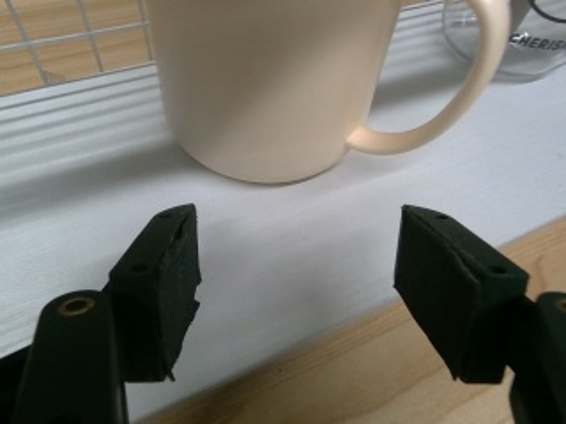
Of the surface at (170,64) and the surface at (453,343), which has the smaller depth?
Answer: the surface at (453,343)
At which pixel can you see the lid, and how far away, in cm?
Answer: I can't see the lid here.
